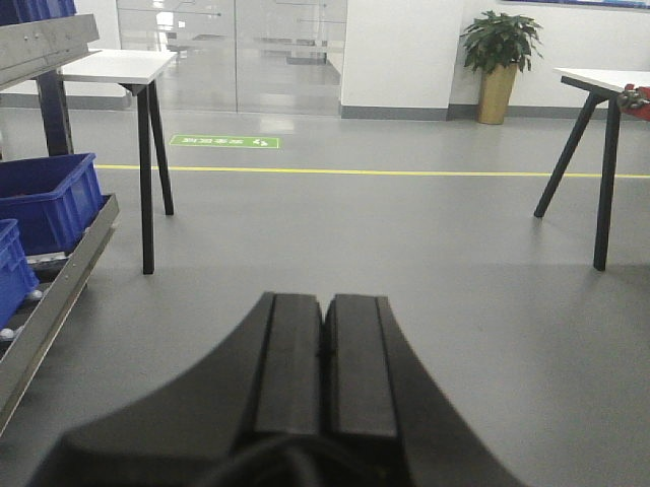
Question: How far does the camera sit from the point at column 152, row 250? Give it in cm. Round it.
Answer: I'd say 192 cm.

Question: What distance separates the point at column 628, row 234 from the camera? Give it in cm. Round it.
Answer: Somewhere near 244 cm.

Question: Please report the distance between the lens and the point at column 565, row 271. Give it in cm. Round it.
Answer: Its depth is about 208 cm.

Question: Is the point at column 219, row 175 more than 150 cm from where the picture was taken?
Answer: Yes

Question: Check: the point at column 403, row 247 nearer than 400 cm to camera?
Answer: Yes

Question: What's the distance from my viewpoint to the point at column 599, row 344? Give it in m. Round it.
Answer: Roughly 1.65 m.

